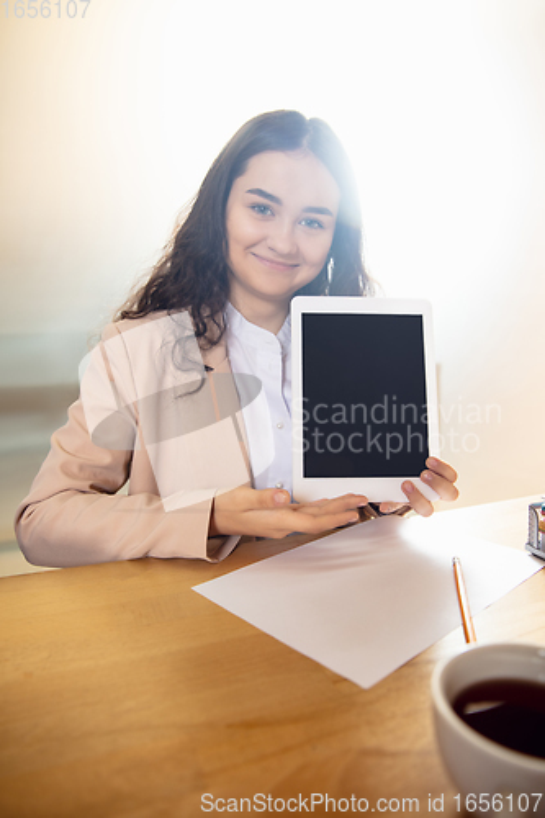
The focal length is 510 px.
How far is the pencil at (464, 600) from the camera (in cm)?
49.5
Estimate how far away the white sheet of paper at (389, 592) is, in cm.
53.5
